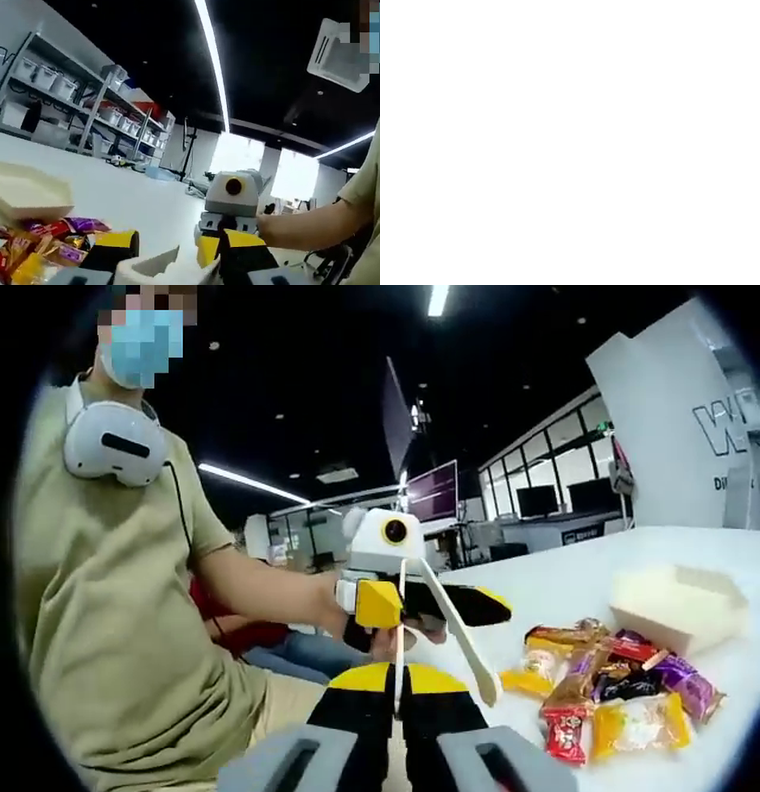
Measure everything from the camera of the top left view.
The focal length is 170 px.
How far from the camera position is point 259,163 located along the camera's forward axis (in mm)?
5245

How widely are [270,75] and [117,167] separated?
268.3 centimetres

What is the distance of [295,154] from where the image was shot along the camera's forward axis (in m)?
5.01

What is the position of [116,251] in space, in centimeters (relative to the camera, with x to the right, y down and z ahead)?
(-3.7, 5.5, 6.8)

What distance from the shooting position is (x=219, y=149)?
5662mm

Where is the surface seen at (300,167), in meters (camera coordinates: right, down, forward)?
(3.687, 0.734, 4.796)

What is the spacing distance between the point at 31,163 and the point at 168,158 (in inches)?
186.44

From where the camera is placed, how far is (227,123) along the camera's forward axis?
16.360ft

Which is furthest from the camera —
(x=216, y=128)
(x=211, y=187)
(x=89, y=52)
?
(x=216, y=128)

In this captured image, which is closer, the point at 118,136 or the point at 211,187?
the point at 211,187

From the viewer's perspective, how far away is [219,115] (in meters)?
4.92

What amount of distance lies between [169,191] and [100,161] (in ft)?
2.22

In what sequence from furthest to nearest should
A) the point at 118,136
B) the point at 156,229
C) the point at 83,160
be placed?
the point at 118,136 → the point at 83,160 → the point at 156,229

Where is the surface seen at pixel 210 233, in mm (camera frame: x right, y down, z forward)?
(25, 103, 174)

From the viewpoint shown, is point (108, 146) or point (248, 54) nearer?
point (248, 54)

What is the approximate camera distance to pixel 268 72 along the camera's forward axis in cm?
248.7

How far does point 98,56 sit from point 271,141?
17.724ft

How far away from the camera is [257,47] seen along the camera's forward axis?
79.82 inches

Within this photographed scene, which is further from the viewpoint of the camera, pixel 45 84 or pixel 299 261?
pixel 299 261

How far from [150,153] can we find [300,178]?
4740mm

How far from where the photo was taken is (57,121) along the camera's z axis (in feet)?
6.32

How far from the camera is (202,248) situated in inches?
5.29

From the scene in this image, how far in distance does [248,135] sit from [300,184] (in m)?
2.43
